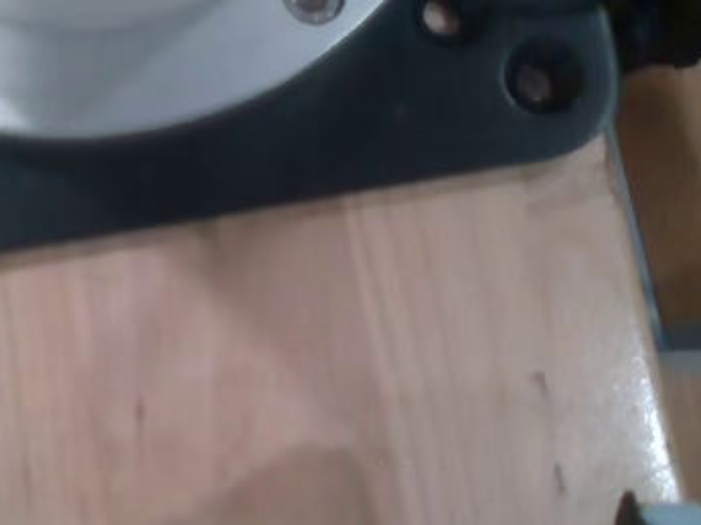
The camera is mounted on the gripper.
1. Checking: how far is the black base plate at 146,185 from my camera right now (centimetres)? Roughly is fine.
16 cm.
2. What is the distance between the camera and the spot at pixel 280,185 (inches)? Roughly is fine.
7 in.
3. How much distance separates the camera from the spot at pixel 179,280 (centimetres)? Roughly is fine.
18 cm.
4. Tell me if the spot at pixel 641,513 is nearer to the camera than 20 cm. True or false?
True.
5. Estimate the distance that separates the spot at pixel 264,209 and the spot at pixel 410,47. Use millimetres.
33 mm.
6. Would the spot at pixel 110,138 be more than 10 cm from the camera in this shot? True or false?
True.
